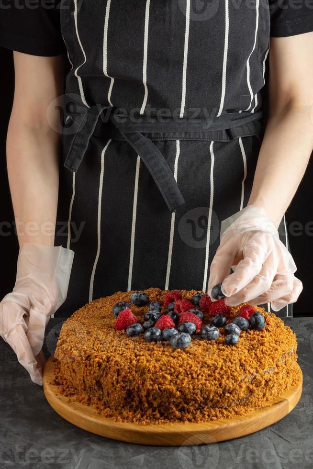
depth at the clear latex glove at (253, 262): 0.90 m
the clear latex glove at (253, 262) width, estimated: 0.10 m
